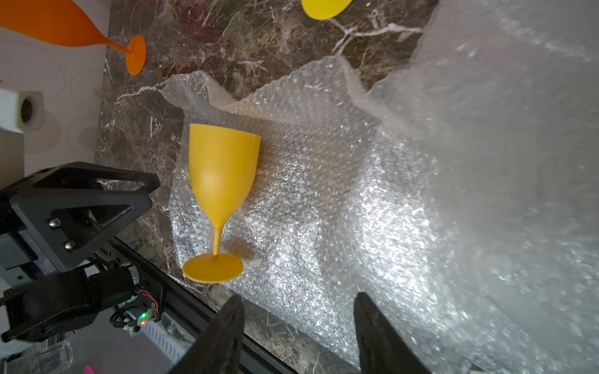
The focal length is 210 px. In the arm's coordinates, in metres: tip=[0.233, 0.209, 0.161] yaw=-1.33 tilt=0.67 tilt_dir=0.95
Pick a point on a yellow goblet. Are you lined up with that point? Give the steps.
Yellow goblet: pixel (223, 150)
Going straight down, the gripper lands at: (361, 239)
Offset right in the image: about -0.134 m
Offset up in the image: about 0.090 m
Image right, in the arm's axes = (cos(yaw), sin(yaw)) = (cos(-1.33), sin(-1.33)) = (0.238, -0.971)
Image up, in the arm's axes = (-sin(yaw), cos(yaw)) = (0.971, 0.238)
Move = offset right * image right + offset up * image up = -0.134 * (0.238, -0.971) + 0.090 * (0.971, 0.238) = (0.055, 0.152) m
Target = tip + move = (0.233, 0.209) + (0.055, 0.152) = (0.288, 0.361) m
Distance to move = sqrt(0.055^2 + 0.152^2) = 0.162 m
Lined up (within 0.02 m)? 0.162 >= 0.02, so no
